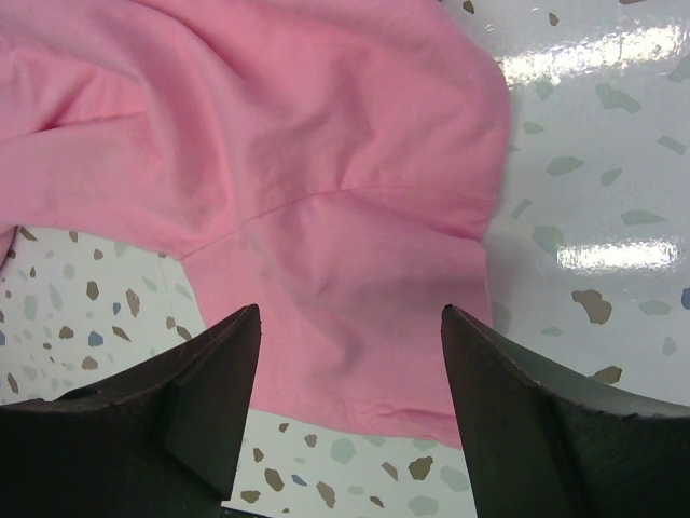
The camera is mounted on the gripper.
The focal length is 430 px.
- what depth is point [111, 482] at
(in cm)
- approx. 6.2 cm
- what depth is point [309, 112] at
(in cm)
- approx. 20.9 cm
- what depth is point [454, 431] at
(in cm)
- approx. 23.3 cm
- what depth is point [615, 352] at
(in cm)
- approx. 19.5 cm
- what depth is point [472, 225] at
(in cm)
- approx. 20.2 cm
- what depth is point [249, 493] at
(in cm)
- approx. 31.0 cm
